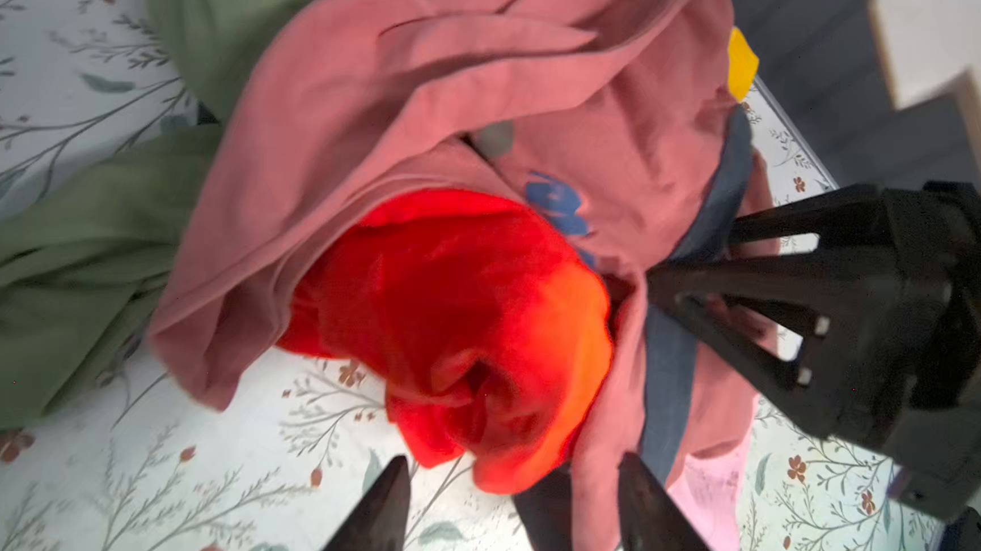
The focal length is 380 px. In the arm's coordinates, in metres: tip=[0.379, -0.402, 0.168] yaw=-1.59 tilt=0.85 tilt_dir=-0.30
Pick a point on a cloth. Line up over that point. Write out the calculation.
Cloth: pixel (68, 268)
Spot straight below the gripper: (449, 443)
Error right in the image ≈ -0.165 m
Error up in the image ≈ 0.068 m
Image right, in the arm's axes = (cos(yaw), sin(yaw)) = (cos(-1.59), sin(-1.59)) = (-0.019, -1.000)
Image up, in the arm's axes = (-sin(yaw), cos(yaw)) = (1.000, -0.019)
Move = error right * image right + error up * image up = -0.165 * (-0.019, -1.000) + 0.068 * (1.000, -0.019) = (0.071, 0.164) m
New position = tip + move = (0.379, -0.402) + (0.071, 0.164) = (0.450, -0.238) m
Distance to move = sqrt(0.071^2 + 0.164^2) = 0.179 m
Lined up before moving (within 0.02 m)? 0.179 >= 0.02, so no
